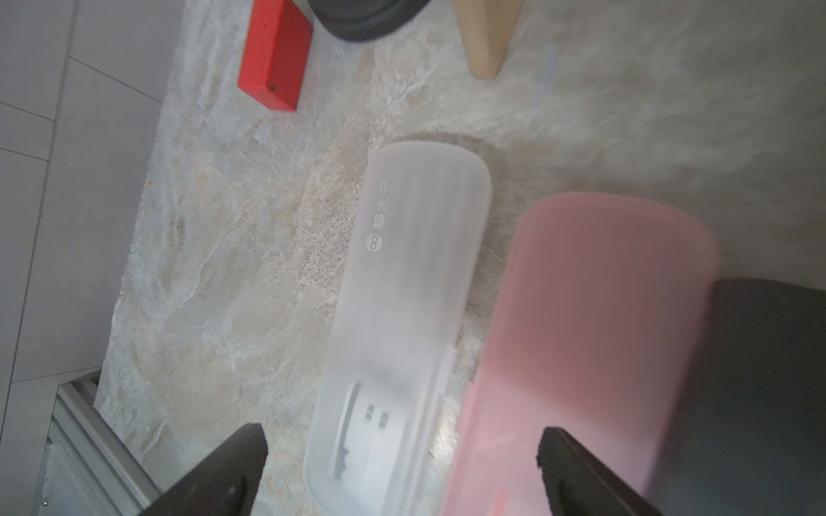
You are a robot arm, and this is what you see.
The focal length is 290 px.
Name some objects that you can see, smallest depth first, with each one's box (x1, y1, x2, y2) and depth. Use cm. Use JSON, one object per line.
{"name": "pink plastic case", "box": [441, 193, 717, 516], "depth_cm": 13.7}
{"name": "translucent white plastic case", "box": [304, 141, 491, 516], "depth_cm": 17.5}
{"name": "red block", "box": [238, 0, 312, 111], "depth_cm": 19.5}

